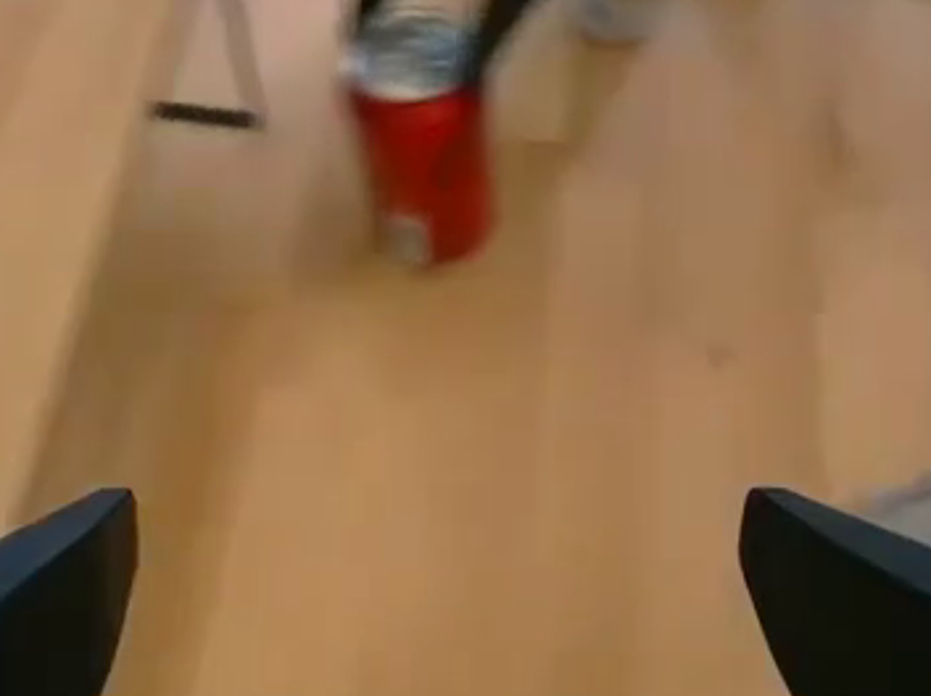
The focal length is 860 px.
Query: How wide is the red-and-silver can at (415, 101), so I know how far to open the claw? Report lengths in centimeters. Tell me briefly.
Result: 5.3 centimeters, roughly.
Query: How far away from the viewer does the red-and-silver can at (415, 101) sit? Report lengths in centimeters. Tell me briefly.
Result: 35.2 centimeters or so.
